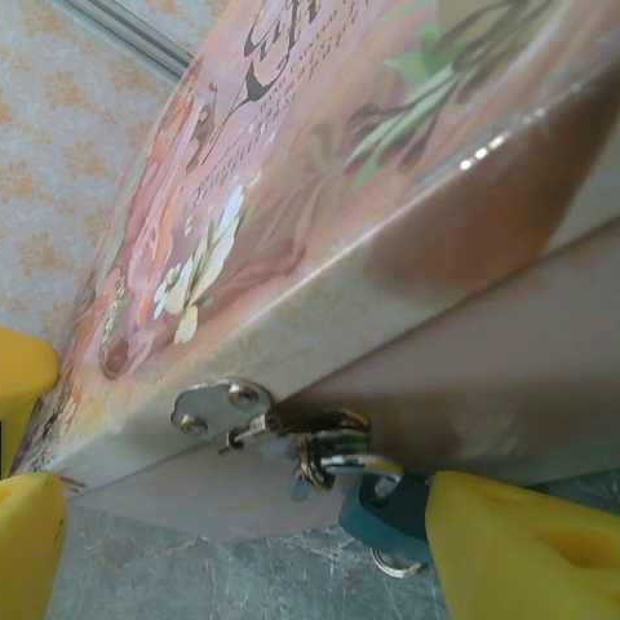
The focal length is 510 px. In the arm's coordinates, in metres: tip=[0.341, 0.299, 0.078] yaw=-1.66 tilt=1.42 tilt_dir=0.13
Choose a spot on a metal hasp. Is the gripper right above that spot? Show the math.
Metal hasp: pixel (220, 407)
Spot straight below the gripper: (373, 539)
Error right in the picture ~ 0.015 m (measured in the arm's xy plane; from this camera angle, the point appears left of the landing spot)
Error up in the picture ~ 0.005 m
Picture right, in the arm's axes = (cos(yaw), sin(yaw)) = (cos(-1.66), sin(-1.66)) = (-0.089, -0.996)
Picture up, in the arm's axes = (-sin(yaw), cos(yaw)) = (0.996, -0.089)
Move = error right * picture right + error up * picture up = 0.015 * (-0.089, -0.996) + 0.005 * (0.996, -0.089) = (0.004, -0.015) m
Goal = tip + move = (0.341, 0.299) + (0.004, -0.015) = (0.345, 0.284) m
Distance to move = sqrt(0.004**2 + (-0.015)**2) = 0.016 m
Lined up (within 0.02 m)? 0.016 < 0.02, so yes
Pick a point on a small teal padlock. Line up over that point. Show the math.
Small teal padlock: pixel (385, 506)
Spot straight below the gripper: (373, 539)
Error right in the picture ~ 0.007 m
Error up in the picture ~ 0.005 m
Picture right, in the arm's axes = (cos(yaw), sin(yaw)) = (cos(-1.66), sin(-1.66)) = (-0.089, -0.996)
Picture up, in the arm's axes = (-sin(yaw), cos(yaw)) = (0.996, -0.089)
Move = error right * picture right + error up * picture up = 0.007 * (-0.089, -0.996) + 0.005 * (0.996, -0.089) = (0.004, -0.007) m
Goal = tip + move = (0.341, 0.299) + (0.004, -0.007) = (0.345, 0.292) m
Distance to move = sqrt(0.004**2 + (-0.007)**2) = 0.008 m
Already lined up (within 0.02 m)? 0.008 < 0.02, so yes
